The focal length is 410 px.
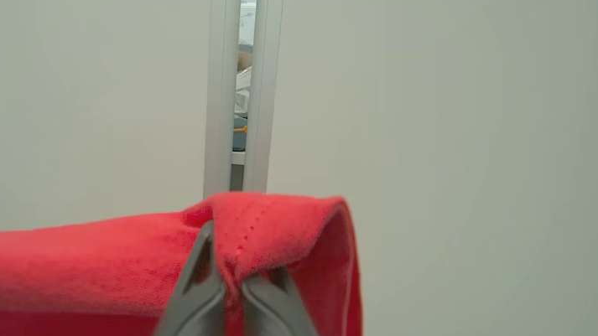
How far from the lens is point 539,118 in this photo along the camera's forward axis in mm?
581

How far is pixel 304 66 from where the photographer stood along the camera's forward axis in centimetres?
56.0

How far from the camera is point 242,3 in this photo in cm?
54.6

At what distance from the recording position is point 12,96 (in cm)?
53.0

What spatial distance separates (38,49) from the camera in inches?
20.76

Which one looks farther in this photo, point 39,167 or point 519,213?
point 519,213

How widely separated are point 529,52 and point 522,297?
31.7 cm

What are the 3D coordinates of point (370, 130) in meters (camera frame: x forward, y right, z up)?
(0.572, 0.090, 0.048)

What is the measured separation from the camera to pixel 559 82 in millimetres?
577

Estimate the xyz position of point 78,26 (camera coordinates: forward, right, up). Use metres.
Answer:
(0.529, -0.297, 0.195)

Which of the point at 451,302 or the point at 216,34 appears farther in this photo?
the point at 451,302

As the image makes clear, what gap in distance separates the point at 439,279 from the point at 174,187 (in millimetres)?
383

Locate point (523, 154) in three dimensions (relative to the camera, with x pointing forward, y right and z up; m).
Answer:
(0.584, 0.281, 0.015)

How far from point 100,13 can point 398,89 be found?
1.335ft

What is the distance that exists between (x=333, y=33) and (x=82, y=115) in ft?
1.166

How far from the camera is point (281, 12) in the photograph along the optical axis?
0.549m

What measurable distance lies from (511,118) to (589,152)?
107mm

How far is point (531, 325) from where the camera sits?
602 millimetres

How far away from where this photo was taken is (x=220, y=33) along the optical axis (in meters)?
0.548

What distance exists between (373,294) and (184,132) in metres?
0.342

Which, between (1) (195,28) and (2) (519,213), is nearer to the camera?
(1) (195,28)
